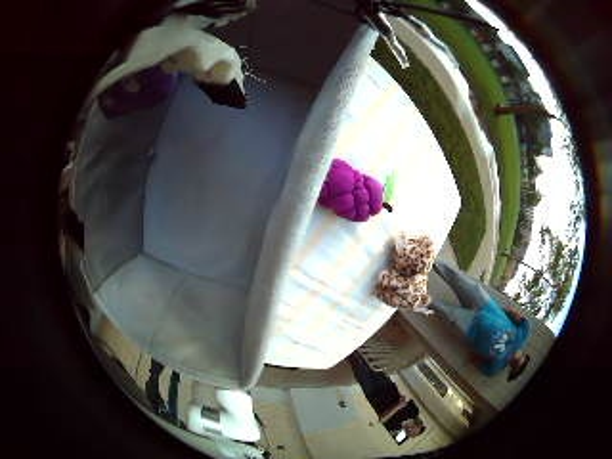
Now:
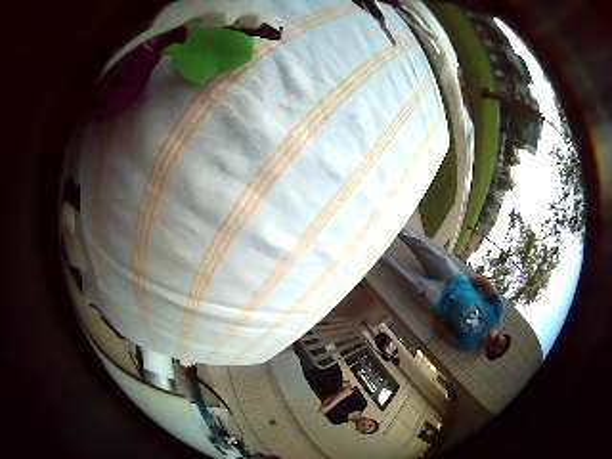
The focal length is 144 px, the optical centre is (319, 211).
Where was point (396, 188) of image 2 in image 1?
[430, 237]
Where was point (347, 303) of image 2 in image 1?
[381, 339]
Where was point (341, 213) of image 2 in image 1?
hidden
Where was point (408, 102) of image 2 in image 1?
[435, 196]
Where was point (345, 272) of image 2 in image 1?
hidden
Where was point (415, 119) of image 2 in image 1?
[439, 202]
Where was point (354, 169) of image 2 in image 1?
[414, 233]
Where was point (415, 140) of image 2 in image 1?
[439, 212]
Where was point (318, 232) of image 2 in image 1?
hidden
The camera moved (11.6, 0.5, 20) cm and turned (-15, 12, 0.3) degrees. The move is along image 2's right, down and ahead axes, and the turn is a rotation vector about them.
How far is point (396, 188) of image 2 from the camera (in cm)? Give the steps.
Same point in image 1: (430, 237)
Lens distortion: too large to triangulate
Depth: about 17.0 cm
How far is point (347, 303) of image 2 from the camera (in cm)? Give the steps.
Same point in image 1: (381, 339)
Lens distortion: too large to triangulate
Depth: about 208.6 cm
